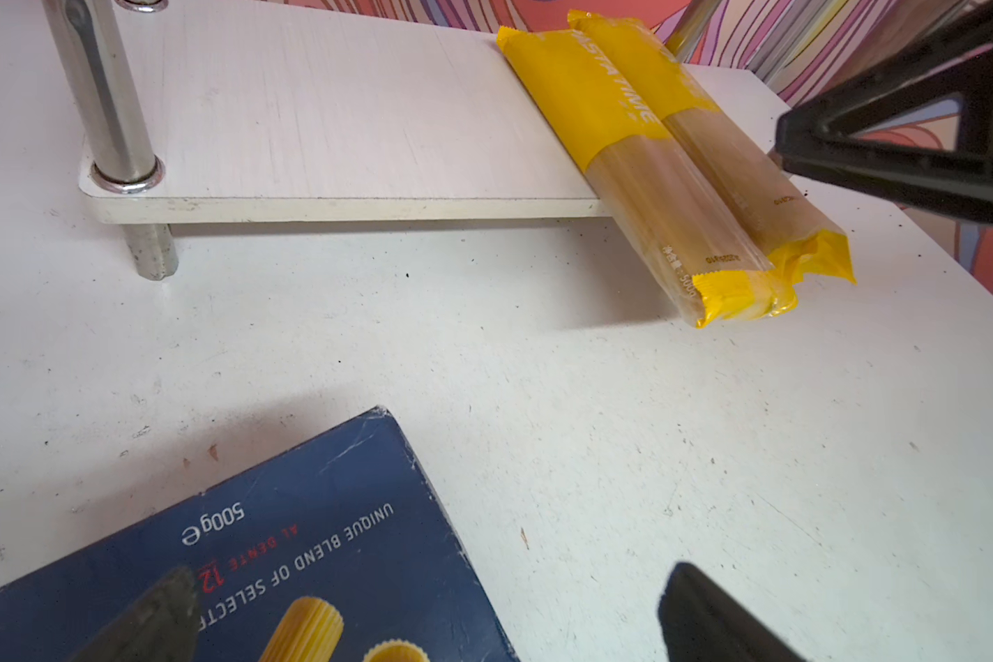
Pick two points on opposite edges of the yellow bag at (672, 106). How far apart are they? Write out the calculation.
Actual size: about 30.3 cm
Endpoints: (581, 11), (833, 275)
Size in the image = sqrt((833 - 581)^2 + (275 - 11)^2) = 365 px
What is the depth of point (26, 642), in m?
0.125
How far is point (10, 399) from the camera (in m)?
0.222
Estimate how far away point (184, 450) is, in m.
0.228
